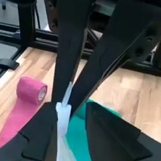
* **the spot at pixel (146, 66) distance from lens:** 61.6 centimeters
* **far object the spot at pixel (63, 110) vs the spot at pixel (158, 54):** the spot at pixel (158, 54)
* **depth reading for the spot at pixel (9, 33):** 69.3 centimeters
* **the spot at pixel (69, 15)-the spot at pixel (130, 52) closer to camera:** the spot at pixel (69, 15)
